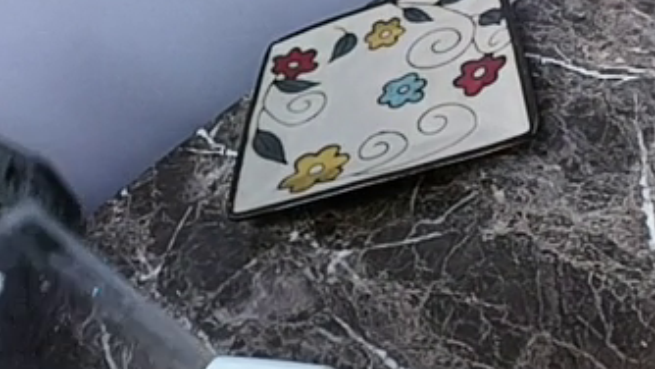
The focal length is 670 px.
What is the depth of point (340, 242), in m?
0.405
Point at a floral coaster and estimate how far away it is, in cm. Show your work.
Position in the image: (410, 83)
Opposite edges: (246, 131), (519, 51)
Span in the image = sqrt((519 - 246)^2 + (131 - 51)^2) = 284 px
Real span: about 20.8 cm
Depth = focal length * real span / span in the image = 670 * 20.8 / 284 = 49.1 cm
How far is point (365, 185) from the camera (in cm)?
40.6
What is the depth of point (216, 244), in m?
0.454
